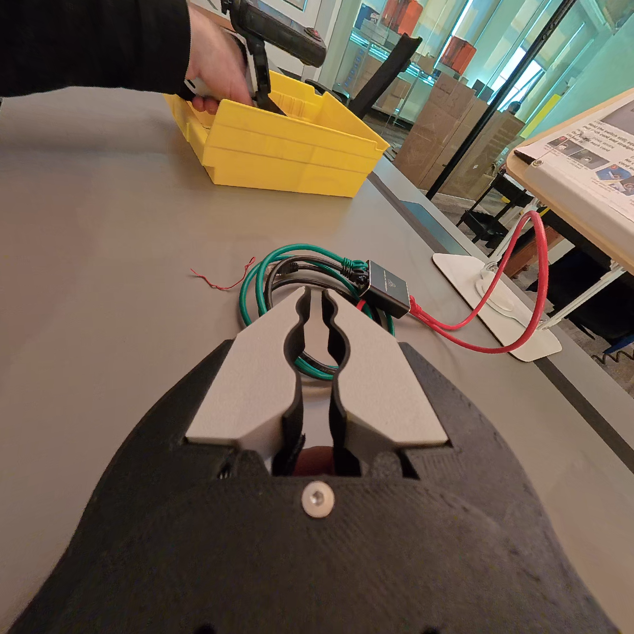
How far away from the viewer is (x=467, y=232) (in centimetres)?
292.3

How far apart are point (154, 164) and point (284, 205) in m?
0.171

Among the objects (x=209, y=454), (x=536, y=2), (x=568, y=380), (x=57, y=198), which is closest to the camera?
(x=209, y=454)

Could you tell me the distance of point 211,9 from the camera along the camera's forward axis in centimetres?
130.3

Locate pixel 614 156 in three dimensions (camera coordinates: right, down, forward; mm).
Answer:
(391, -211, 349)

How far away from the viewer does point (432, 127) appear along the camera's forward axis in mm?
2929

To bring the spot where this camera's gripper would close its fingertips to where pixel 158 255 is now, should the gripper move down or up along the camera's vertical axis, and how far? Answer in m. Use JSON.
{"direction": "up", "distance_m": 0.044}

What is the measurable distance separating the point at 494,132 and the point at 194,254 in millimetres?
4027

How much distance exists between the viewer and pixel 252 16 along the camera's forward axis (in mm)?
308

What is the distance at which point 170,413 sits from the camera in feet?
0.227

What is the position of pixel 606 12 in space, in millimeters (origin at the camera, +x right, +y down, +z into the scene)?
(3805, -4009, 3497)

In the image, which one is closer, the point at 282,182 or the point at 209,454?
the point at 209,454

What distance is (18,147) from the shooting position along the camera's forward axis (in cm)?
27.1

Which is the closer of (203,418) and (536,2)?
(203,418)

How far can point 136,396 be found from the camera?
0.575 ft

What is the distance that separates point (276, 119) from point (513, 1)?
7150mm

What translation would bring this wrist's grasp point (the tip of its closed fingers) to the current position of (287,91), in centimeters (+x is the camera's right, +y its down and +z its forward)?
(-5.6, -40.3, 34.1)

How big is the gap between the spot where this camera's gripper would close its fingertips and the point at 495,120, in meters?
3.968

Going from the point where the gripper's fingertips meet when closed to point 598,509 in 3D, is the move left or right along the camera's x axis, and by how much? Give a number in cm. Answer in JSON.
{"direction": "right", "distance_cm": 27.8}

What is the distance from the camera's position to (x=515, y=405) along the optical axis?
313 mm

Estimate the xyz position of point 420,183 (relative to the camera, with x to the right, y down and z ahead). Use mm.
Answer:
(1221, -1579, 3136)

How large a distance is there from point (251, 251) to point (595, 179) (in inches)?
17.50

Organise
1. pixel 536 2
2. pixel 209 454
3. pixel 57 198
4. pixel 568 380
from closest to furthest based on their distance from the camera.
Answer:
pixel 209 454, pixel 57 198, pixel 568 380, pixel 536 2

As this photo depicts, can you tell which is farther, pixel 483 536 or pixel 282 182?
pixel 282 182

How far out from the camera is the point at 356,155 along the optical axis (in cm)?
43.2

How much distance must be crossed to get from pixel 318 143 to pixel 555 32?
255.28 inches

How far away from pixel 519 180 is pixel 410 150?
3435 millimetres
